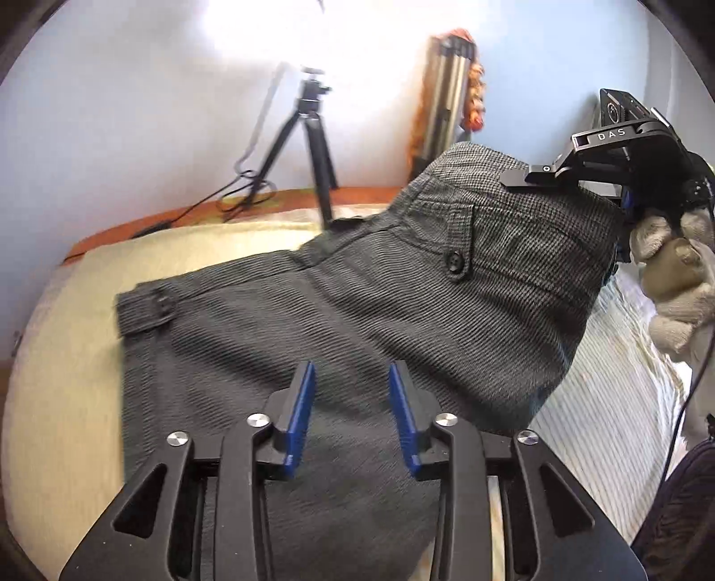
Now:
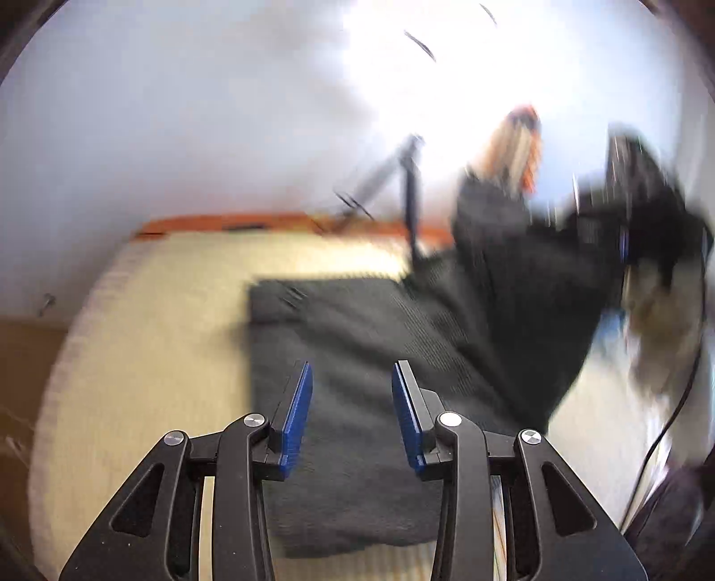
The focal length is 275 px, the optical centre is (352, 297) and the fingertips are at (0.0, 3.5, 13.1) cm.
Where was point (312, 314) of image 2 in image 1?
[179, 318]
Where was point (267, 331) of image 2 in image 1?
[139, 345]
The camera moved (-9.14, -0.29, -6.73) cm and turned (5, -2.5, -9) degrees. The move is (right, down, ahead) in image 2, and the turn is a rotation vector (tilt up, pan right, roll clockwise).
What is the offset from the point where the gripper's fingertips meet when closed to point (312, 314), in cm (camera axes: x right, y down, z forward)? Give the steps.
In image 1: (179, 318)
Lens distortion: too large to triangulate
Depth ≈ 25.5 cm
Right of the camera ≈ -3.8 cm
Down from the camera ≈ 1.7 cm
From the fingertips = (right, down, depth) − fingertips = (-3.8, 1.7, 25.5) − (0.0, 3.5, 13.1) = (-3.8, -1.8, 12.4) cm
Between the fingers? no
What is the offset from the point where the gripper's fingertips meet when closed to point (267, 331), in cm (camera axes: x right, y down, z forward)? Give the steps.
In image 1: (139, 345)
Lens distortion: too large to triangulate
Depth ≈ 24.3 cm
Right of the camera ≈ -7.8 cm
Down from the camera ≈ 3.2 cm
From the fingertips = (right, down, depth) − fingertips = (-7.8, 3.2, 24.3) − (0.0, 3.5, 13.1) = (-7.8, -0.3, 11.2) cm
Between the fingers? no
